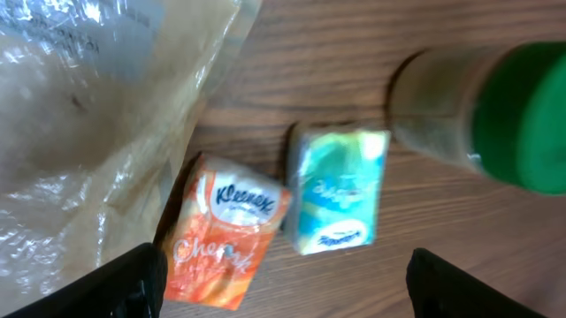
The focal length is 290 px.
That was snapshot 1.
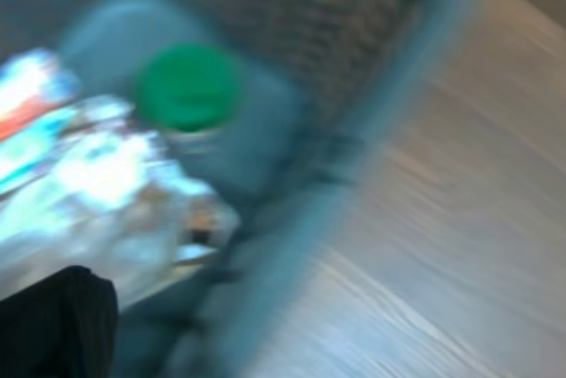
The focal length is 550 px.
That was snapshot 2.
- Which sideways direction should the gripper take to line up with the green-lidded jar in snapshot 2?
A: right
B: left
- B: left
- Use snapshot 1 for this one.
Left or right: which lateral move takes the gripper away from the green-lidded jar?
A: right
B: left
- B: left
